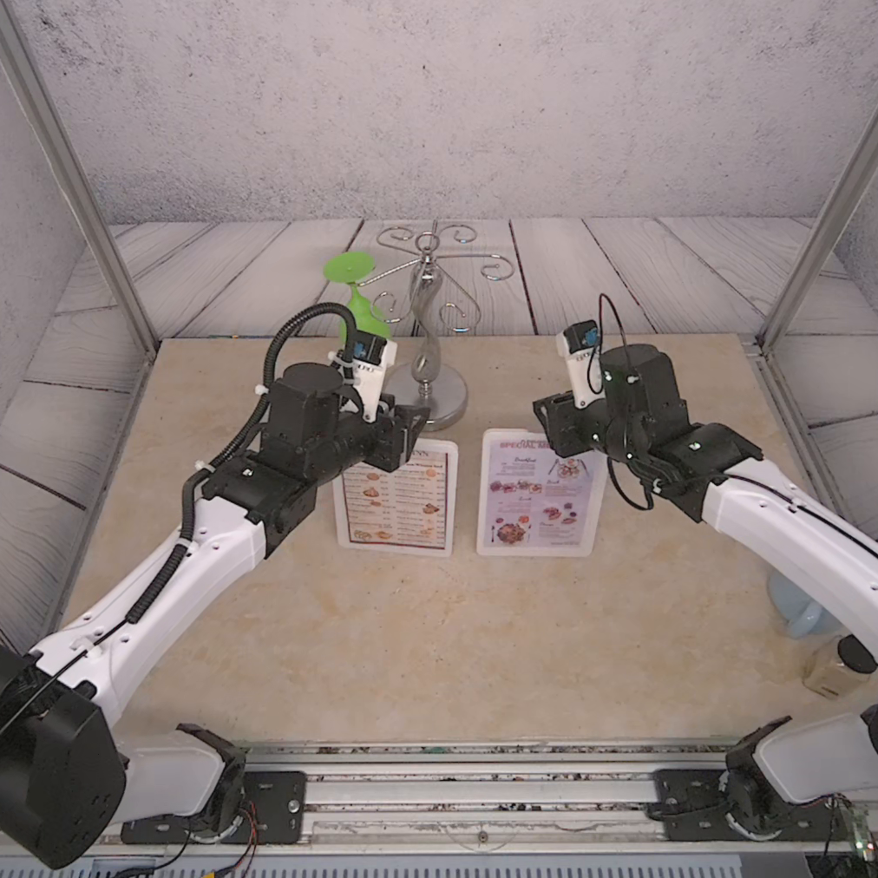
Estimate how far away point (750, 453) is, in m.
0.571
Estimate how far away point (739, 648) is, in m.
0.868
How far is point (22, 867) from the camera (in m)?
0.717
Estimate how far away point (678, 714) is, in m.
0.818
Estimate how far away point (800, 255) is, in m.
1.121
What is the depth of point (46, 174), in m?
0.958
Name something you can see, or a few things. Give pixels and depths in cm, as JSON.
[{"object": "chrome glass holder stand", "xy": [435, 389], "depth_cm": 113.5}]
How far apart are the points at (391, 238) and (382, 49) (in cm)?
25.5
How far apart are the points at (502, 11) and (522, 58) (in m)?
0.068
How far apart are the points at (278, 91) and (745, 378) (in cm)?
92.3
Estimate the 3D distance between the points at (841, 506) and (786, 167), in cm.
54.8
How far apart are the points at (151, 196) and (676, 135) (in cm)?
81.5
